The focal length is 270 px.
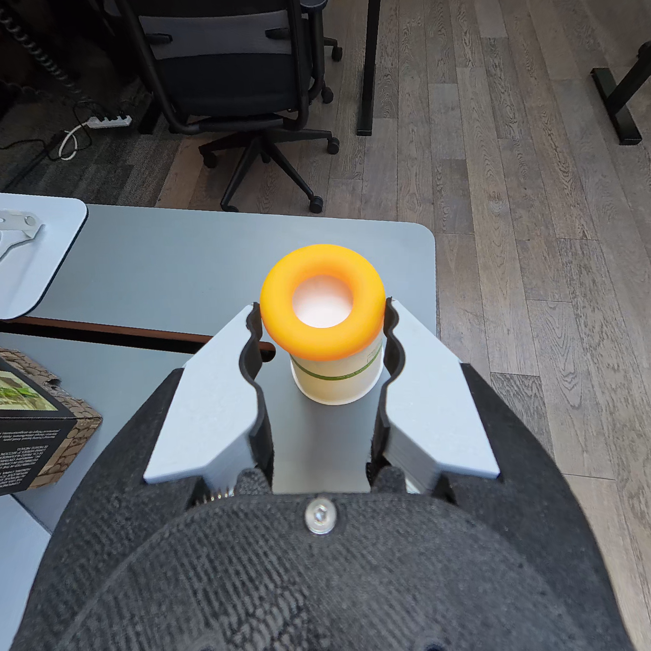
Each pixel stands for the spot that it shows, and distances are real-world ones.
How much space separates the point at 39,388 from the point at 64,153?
6.707ft

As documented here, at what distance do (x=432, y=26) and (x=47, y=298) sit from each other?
260.8 centimetres

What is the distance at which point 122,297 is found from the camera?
299 millimetres

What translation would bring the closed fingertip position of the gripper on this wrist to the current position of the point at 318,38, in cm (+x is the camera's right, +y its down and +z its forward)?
(-2.0, -86.7, 68.5)

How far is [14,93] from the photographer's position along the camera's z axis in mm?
1754

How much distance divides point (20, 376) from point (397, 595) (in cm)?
34.2

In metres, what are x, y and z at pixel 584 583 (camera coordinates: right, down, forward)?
(0.043, 0.043, 0.045)

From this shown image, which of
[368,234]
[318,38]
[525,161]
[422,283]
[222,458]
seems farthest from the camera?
[525,161]

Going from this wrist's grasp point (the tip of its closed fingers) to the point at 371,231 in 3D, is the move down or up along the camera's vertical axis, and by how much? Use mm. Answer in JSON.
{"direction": "up", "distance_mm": 94}

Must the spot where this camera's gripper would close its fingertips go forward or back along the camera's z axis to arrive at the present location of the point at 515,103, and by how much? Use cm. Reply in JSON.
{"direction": "forward", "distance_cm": 131.8}

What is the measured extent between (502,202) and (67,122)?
97.11 inches

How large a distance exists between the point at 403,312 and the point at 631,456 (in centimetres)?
126.0

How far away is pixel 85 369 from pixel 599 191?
6.163ft

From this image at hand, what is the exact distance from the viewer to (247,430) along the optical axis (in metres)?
0.070

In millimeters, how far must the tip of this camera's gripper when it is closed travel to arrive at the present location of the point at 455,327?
1019

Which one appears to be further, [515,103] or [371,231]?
[515,103]

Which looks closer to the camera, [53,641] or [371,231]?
[53,641]

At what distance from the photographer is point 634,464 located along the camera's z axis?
2.793ft

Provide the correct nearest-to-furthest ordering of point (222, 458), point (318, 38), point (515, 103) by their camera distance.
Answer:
1. point (222, 458)
2. point (318, 38)
3. point (515, 103)

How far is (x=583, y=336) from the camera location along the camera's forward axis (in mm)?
1003

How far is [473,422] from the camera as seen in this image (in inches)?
2.82

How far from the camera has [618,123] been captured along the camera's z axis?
4.371 feet

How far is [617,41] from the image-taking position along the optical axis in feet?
5.289

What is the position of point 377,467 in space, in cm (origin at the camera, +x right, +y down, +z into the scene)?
(4.1, 11.2, 21.5)

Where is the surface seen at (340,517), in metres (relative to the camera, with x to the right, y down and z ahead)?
(0.003, 0.035, 0.050)

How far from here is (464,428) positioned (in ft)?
0.230

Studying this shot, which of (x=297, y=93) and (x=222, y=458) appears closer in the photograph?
(x=222, y=458)
